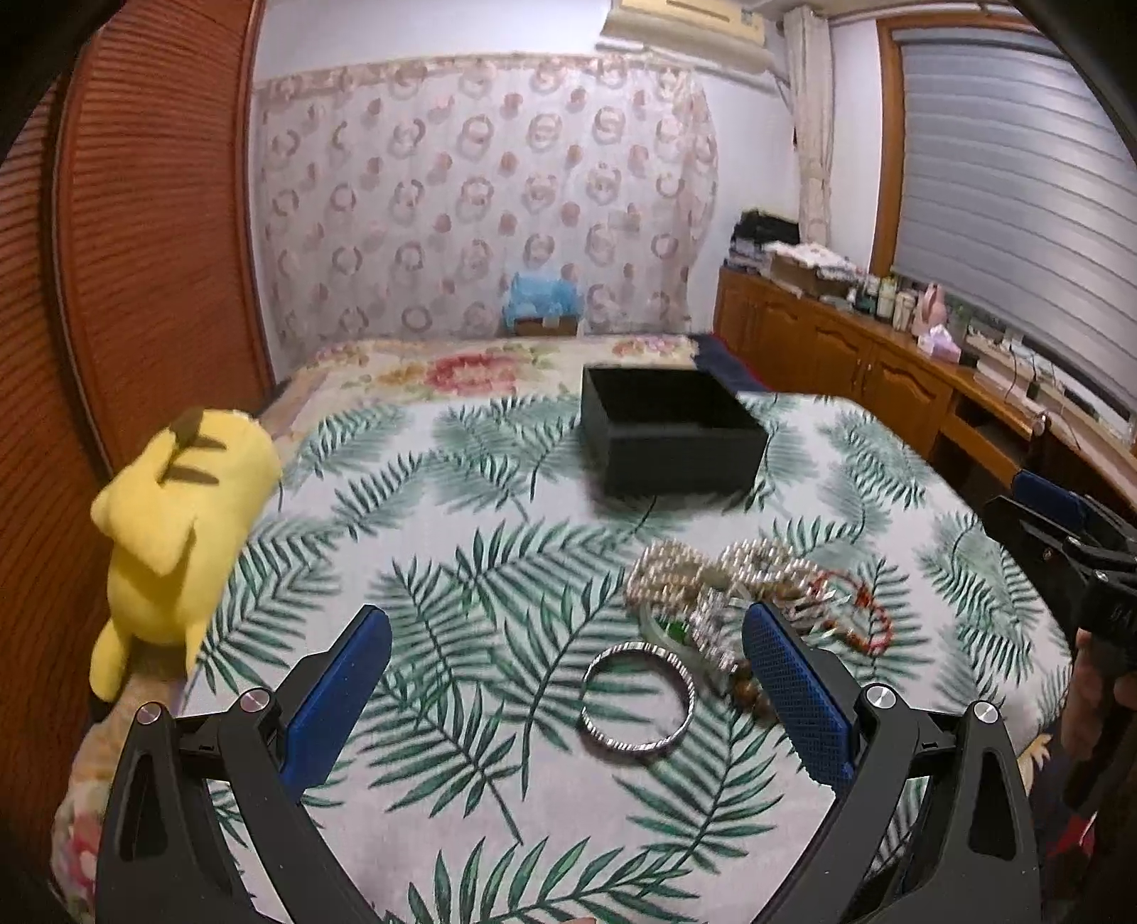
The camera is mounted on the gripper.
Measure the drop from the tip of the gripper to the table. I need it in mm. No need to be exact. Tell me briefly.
The tool tip's height over the table is 101 mm.
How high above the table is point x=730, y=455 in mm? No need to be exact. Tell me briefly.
Measured up from the table, point x=730, y=455 is at 37 mm.
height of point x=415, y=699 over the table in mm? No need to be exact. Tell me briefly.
Point x=415, y=699 is 0 mm above the table.
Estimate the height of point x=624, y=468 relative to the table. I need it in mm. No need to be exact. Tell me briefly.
Relative to the table, the height of point x=624, y=468 is 28 mm.
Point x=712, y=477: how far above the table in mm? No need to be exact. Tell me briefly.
Relative to the table, the height of point x=712, y=477 is 17 mm.
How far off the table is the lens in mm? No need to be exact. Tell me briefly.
The camera is 207 mm above the table.
